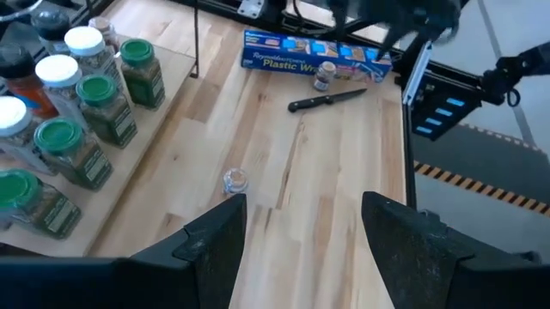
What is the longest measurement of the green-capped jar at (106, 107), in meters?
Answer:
That's around 0.109 meters.
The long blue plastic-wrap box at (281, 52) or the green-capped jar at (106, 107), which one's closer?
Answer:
The green-capped jar is the nearer one.
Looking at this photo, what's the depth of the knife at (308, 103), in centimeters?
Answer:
59.1 centimeters from the camera.
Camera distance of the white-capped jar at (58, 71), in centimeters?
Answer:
About 33.7 centimeters.
